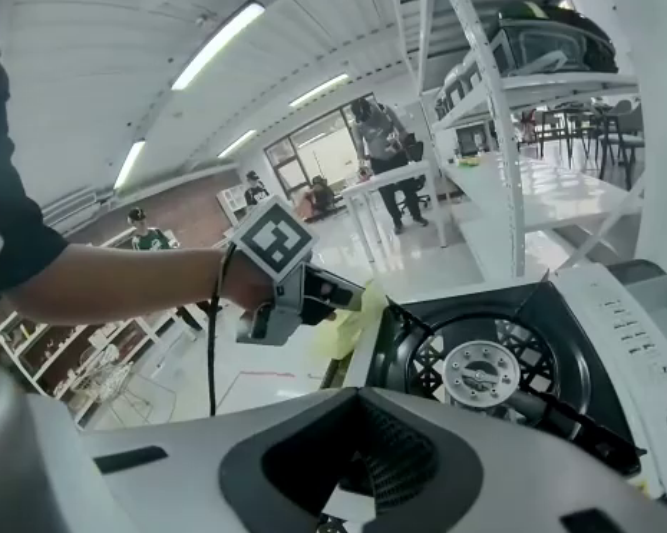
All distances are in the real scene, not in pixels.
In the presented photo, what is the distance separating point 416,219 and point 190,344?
10.928 feet

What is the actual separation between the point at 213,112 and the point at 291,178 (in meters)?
2.19

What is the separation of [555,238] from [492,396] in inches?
62.86

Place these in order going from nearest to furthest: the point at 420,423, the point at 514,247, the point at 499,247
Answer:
the point at 420,423 < the point at 514,247 < the point at 499,247

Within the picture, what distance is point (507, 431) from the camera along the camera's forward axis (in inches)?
1.84

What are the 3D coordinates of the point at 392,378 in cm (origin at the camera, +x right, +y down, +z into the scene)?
(5.5, 10.9, 18.7)

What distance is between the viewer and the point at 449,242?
6.099 feet

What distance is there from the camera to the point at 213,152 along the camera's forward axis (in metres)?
4.28

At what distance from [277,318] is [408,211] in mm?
2918

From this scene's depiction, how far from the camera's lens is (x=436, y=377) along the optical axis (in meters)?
0.17

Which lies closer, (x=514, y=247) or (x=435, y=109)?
(x=514, y=247)

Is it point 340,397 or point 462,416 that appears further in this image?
point 340,397

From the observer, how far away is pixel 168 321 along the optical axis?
333.1cm

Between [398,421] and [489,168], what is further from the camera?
[489,168]

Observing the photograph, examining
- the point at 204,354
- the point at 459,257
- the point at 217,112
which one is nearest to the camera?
the point at 459,257

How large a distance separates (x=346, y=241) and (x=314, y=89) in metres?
2.95

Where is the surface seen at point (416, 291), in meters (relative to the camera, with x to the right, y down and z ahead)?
(0.604, 0.179, 1.489)

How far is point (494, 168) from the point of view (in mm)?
1232

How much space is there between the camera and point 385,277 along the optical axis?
1.86 m

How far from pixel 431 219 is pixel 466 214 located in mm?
586

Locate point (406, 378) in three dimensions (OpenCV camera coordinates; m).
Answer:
(0.067, 0.106, 0.179)

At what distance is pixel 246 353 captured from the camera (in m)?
1.78

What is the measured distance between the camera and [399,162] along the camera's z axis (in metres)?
2.37
